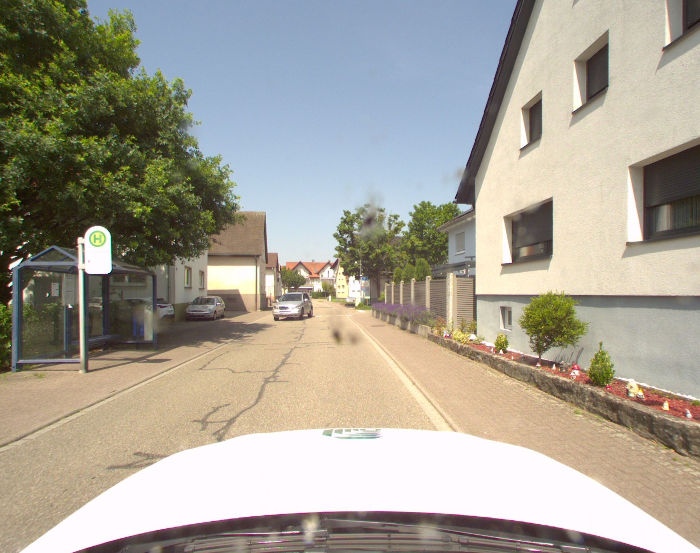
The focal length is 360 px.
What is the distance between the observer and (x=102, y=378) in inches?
267

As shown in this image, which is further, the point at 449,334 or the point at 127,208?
the point at 449,334

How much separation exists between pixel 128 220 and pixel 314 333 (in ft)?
25.2

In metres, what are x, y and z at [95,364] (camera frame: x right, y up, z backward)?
(-5.84, -2.00, -8.17)

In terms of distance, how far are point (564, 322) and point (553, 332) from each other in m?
0.25

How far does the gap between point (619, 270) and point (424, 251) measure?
37691mm

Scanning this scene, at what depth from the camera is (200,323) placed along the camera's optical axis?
19977 mm

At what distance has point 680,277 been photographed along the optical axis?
4893 millimetres

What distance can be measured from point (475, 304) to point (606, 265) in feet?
18.5

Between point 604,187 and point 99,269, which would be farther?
point 99,269

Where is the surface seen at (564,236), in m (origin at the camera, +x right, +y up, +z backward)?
(4.20, 0.76, -7.18)

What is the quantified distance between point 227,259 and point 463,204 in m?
27.1

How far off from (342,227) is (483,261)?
28.0m

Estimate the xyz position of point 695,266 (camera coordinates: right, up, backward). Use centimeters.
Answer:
(445, 12, -472)

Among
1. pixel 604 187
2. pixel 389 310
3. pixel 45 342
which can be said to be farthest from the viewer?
pixel 389 310

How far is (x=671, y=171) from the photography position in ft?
17.5

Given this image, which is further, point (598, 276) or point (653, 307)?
point (598, 276)

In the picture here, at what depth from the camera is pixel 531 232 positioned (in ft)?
28.6

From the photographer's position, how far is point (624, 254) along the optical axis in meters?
5.81

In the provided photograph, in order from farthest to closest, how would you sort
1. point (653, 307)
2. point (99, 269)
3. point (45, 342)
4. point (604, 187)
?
point (45, 342)
point (99, 269)
point (604, 187)
point (653, 307)

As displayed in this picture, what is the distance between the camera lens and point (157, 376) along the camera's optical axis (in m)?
7.23

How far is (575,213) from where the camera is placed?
271 inches

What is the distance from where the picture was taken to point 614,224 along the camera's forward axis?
601cm
